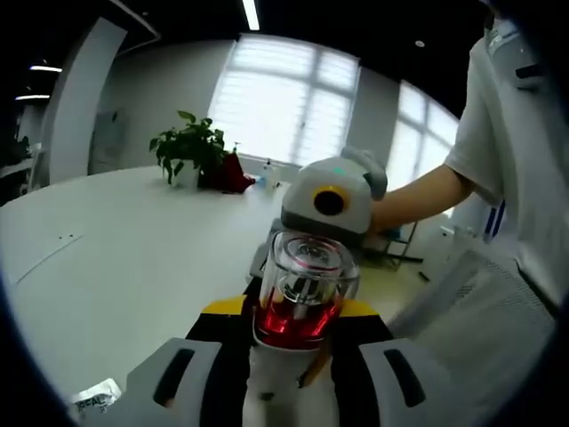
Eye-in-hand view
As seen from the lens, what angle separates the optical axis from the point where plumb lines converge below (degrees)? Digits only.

74

